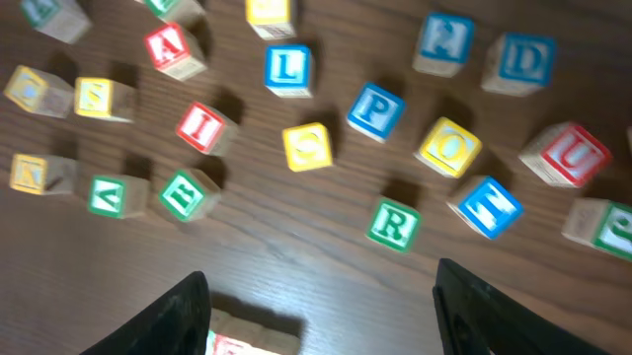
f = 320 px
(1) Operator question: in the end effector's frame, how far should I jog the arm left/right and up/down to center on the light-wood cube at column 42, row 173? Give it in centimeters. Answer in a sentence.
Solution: In the end effector's frame, pointing the fingers straight at the light-wood cube at column 42, row 173 calls for a shift of 22.5 cm left and 3.6 cm down.
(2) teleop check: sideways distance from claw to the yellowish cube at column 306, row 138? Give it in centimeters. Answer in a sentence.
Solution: With respect to the gripper tips, the lateral displacement of the yellowish cube at column 306, row 138 is 0.6 cm left.
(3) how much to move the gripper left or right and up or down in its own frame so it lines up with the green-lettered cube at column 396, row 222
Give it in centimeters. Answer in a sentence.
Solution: The in-plane displacement from the gripper axis to the green-lettered cube at column 396, row 222 amounts to 5.7 cm right and 4.9 cm down.
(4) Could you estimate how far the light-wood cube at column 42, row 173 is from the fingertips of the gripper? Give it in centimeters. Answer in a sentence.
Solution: Measured from the fingertips, the light-wood cube at column 42, row 173 is 28.3 cm away.
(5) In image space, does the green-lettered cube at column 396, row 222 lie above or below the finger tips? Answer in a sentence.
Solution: The green-lettered cube at column 396, row 222 appears above the finger tips in the shot.
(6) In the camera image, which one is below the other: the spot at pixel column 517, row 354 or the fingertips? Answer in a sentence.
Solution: The spot at pixel column 517, row 354 appears below the fingertips in the camera image.
